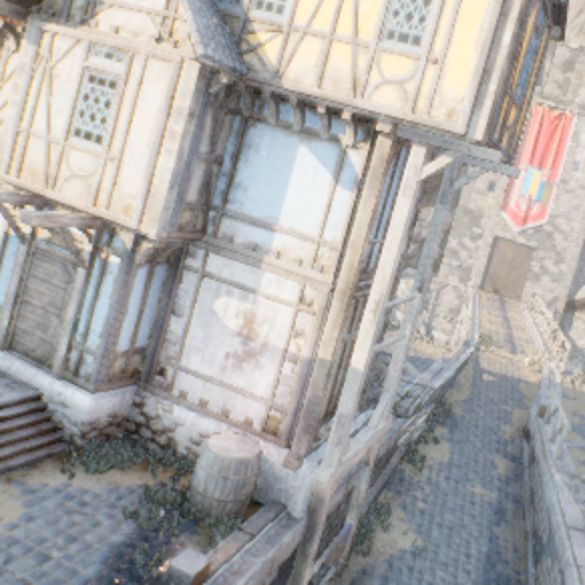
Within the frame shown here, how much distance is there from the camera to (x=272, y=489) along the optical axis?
11.9 meters

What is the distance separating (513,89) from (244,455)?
7634 mm

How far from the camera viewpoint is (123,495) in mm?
11430

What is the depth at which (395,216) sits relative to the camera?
412 inches

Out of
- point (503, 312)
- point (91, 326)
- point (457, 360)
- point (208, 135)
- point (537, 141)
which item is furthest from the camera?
point (537, 141)

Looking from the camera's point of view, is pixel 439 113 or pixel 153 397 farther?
pixel 153 397

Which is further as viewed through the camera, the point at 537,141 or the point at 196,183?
the point at 537,141

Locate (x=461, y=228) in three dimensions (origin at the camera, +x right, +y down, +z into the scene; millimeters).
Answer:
(11908, -4546, 43575)

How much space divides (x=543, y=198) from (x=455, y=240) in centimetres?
3248

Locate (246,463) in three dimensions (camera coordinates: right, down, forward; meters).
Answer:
(-0.62, 2.65, 10.98)

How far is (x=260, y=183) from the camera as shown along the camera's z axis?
461 inches

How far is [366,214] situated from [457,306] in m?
35.4

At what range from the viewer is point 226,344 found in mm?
12276

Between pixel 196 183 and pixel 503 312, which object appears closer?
pixel 196 183

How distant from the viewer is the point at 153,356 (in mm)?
12930

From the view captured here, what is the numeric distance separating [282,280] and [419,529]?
8192 millimetres

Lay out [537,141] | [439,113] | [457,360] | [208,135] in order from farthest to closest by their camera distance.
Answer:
1. [537,141]
2. [457,360]
3. [208,135]
4. [439,113]

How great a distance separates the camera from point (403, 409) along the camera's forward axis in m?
16.4

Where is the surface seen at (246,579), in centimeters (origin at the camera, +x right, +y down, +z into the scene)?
(-52, 394, 981)

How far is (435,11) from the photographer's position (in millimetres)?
9464

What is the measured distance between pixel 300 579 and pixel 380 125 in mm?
7805

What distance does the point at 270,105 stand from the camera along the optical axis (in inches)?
443

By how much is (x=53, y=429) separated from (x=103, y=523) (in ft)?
8.00
